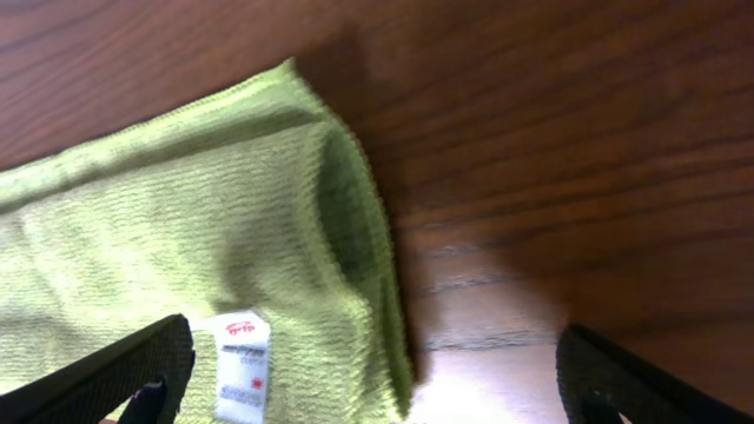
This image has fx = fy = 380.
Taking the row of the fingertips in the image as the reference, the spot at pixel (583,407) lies below it.
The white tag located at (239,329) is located 5 centimeters from the end effector's fingertips.
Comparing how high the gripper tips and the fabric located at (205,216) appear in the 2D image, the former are lower.
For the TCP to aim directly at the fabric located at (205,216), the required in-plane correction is 5 centimeters to the left and 3 centimeters up.
